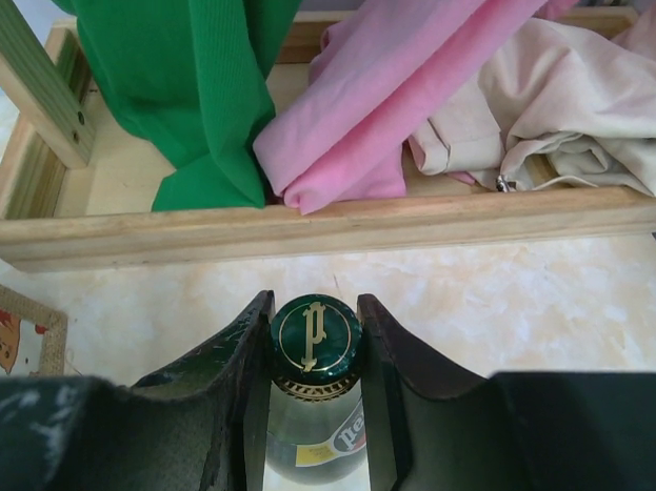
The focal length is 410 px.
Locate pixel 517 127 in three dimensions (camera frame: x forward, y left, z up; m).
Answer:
(0.326, -0.151, 0.094)

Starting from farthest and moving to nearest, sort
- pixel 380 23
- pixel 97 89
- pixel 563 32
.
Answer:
pixel 97 89 → pixel 563 32 → pixel 380 23

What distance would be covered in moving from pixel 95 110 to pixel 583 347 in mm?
461

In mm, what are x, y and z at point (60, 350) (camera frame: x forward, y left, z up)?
(284, 186, -73)

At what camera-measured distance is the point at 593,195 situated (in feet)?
0.99

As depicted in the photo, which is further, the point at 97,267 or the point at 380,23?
the point at 97,267

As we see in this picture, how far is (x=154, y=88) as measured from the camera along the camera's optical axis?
0.33 meters

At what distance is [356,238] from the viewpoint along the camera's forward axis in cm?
31.0

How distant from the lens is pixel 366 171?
0.734ft

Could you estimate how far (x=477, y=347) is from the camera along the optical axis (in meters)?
0.30

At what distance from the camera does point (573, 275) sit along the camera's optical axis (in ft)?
1.07

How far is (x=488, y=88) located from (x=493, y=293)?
0.579 ft

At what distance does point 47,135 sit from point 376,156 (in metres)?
0.27

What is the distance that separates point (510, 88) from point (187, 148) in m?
0.27

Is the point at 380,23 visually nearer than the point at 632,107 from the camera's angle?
Yes

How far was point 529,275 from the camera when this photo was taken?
325 mm

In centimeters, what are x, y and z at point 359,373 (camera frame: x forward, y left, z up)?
(10.9, -0.8, -3.4)

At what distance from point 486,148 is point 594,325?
15.9 centimetres

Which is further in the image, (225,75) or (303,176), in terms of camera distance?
(303,176)

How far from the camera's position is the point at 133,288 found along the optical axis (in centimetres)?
31.0

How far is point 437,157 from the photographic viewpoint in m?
0.31

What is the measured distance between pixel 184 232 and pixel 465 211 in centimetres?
19.7

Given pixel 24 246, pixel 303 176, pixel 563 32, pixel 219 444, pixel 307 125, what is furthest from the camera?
pixel 563 32
